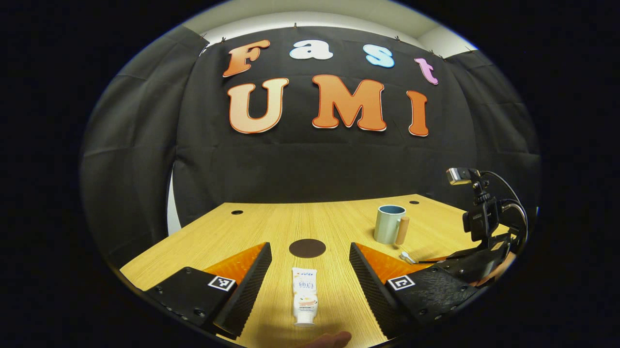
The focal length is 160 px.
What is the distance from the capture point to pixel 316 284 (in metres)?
0.23

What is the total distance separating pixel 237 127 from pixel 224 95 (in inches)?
9.12

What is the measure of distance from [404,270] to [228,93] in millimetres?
902

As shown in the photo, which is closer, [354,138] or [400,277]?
[400,277]

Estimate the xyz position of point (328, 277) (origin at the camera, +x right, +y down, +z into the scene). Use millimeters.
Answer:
(41, 228, 253)

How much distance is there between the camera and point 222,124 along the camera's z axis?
2.104ft

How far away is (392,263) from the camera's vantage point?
0.09m

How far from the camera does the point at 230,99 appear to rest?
0.61 meters

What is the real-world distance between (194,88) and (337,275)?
109.7cm

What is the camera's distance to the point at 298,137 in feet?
2.23

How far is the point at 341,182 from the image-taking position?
731 millimetres

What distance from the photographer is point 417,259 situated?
250mm

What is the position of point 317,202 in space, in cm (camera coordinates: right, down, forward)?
(4.5, 13.5, 74.9)

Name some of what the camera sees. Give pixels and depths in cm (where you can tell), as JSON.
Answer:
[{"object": "coaster", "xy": [307, 248], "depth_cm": 37.1}, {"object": "toothpaste tube", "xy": [303, 296]}, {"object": "wooden desktop", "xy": [271, 227], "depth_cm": 49.4}, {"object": "cup", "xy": [389, 230], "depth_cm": 34.4}]

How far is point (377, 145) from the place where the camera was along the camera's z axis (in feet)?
2.29

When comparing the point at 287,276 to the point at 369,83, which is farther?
the point at 369,83

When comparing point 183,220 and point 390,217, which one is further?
point 183,220

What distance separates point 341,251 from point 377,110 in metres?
0.73
